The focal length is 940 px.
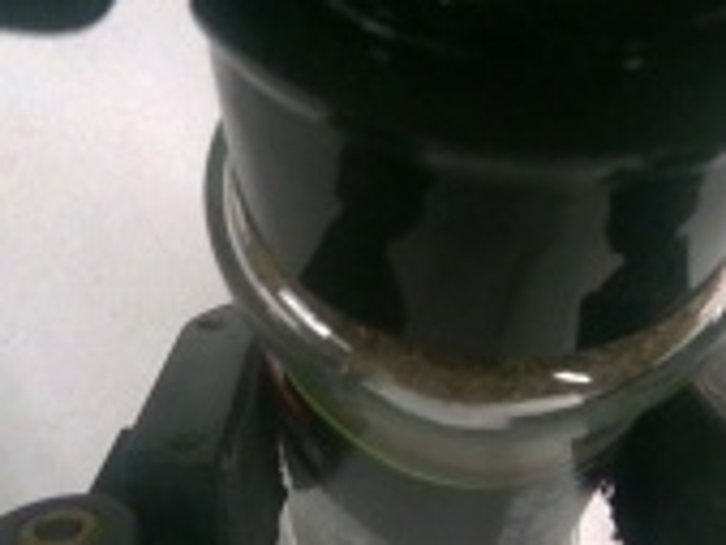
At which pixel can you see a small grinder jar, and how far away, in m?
(466, 448), 0.060 m

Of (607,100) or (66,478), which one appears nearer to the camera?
(607,100)

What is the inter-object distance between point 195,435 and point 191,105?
0.398 feet

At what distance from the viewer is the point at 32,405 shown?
0.147m

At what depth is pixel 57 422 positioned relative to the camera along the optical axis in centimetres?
14.5

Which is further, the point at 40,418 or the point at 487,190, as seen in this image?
the point at 40,418

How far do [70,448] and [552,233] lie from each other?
0.115m

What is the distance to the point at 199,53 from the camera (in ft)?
0.626

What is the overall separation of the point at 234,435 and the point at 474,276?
0.104 feet

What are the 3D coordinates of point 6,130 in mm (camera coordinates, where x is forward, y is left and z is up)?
(180, 68, 27)

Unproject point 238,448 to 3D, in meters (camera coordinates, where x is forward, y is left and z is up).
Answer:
(0.073, 0.010, -0.014)

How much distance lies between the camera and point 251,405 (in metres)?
0.080

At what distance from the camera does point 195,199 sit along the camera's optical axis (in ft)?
0.559

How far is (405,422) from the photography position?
2.32 inches

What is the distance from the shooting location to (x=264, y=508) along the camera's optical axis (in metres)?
0.084

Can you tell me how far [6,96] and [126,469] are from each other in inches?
5.30

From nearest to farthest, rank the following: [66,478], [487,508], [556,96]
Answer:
[556,96] → [487,508] → [66,478]

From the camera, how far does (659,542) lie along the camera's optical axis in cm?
8.6
